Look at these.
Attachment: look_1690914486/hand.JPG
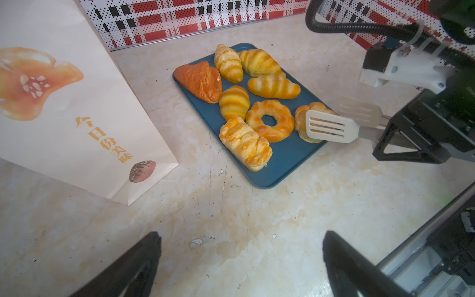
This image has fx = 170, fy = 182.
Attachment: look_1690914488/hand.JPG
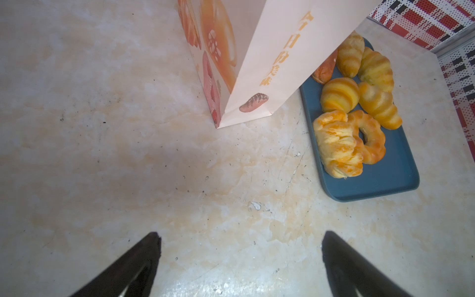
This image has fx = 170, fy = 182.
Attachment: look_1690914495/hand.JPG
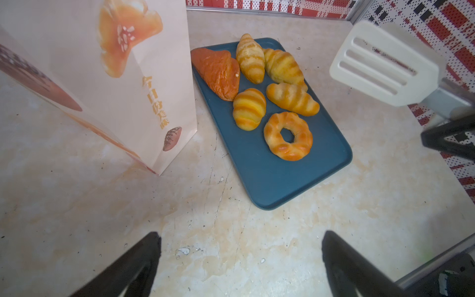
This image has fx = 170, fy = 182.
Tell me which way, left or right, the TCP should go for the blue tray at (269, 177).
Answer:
Right, as far as I can tell.
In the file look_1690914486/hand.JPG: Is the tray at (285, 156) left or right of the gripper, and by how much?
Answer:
9.6 cm right, roughly.
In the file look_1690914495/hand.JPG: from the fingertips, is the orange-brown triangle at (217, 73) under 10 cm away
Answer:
nope
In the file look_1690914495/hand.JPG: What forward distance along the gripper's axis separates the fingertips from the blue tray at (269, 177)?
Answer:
About 20.4 cm along the axis.
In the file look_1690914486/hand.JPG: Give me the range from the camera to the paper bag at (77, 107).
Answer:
15.7 cm.
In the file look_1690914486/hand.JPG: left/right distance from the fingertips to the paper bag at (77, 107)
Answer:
Best guess: 15.3 cm left.
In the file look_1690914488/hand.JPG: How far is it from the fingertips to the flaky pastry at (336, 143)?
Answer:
The gap is 25.1 cm.
